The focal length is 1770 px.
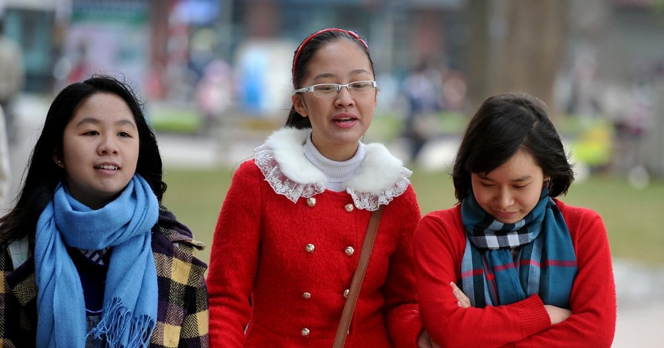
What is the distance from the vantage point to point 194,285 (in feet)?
17.7

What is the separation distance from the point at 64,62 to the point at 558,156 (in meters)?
42.1

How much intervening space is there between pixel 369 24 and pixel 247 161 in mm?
61942

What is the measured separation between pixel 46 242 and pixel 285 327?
1.09 m

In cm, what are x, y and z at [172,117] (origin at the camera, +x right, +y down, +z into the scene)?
(-393, -139, 4372)

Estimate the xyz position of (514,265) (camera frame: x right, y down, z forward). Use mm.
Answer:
(549, 274, 5316)

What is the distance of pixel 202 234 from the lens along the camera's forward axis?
15367 millimetres

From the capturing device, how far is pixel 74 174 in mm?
5207

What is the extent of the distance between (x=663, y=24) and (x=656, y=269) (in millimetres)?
62446

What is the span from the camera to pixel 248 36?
213ft

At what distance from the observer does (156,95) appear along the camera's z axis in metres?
56.6

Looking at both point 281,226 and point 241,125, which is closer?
point 281,226

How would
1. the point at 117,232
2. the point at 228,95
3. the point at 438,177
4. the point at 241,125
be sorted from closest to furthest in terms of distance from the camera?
the point at 117,232
the point at 438,177
the point at 241,125
the point at 228,95

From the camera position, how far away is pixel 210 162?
2934 centimetres

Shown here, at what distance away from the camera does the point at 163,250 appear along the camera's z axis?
5324 mm

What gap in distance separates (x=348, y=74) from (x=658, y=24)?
2812 inches

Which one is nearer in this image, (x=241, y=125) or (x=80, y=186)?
(x=80, y=186)

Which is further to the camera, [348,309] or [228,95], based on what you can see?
[228,95]

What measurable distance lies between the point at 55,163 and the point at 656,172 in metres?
23.5

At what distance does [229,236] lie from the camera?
573cm

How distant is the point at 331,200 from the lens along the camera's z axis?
19.0ft

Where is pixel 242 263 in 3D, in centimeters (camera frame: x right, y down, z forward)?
(-29, 29, 571)

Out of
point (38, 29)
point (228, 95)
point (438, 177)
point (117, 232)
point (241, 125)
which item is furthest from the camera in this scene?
point (38, 29)
